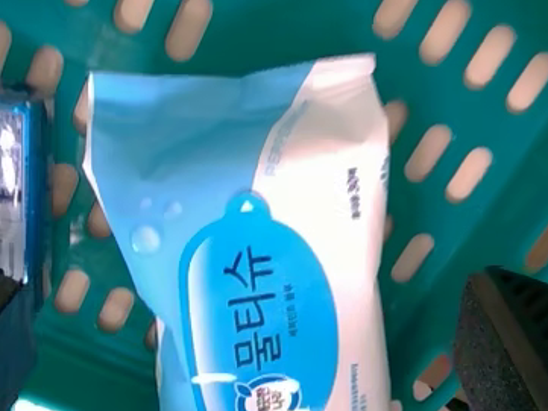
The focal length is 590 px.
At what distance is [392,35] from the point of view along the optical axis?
0.638ft

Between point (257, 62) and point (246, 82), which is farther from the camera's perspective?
point (257, 62)

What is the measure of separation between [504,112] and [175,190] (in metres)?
0.119

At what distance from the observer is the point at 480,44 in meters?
0.196

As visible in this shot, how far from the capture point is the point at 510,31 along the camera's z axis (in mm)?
195

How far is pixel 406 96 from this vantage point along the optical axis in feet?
0.663

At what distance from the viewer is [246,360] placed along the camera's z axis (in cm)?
17.0

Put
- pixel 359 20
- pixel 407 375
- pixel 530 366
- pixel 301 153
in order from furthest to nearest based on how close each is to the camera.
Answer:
pixel 407 375, pixel 359 20, pixel 301 153, pixel 530 366

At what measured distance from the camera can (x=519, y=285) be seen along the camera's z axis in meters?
0.106

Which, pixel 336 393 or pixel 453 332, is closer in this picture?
pixel 336 393

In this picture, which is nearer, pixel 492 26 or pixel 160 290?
pixel 160 290

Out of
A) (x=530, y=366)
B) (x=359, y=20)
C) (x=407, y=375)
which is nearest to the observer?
(x=530, y=366)

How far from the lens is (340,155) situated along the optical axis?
0.163m

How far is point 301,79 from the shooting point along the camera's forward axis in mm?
172

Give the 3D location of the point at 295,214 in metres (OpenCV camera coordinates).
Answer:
(0.006, 0.003, 0.163)

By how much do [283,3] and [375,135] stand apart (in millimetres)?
57

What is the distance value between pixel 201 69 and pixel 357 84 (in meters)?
0.056

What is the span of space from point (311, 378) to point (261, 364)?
0.017 m

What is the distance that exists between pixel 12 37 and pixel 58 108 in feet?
0.084

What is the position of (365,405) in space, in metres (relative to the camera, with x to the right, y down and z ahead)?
(0.029, 0.064, 0.187)

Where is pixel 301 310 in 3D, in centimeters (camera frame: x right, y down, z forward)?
(0.8, 3.0, 16.9)

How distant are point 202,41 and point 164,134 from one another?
44mm

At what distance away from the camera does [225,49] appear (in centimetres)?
19.5
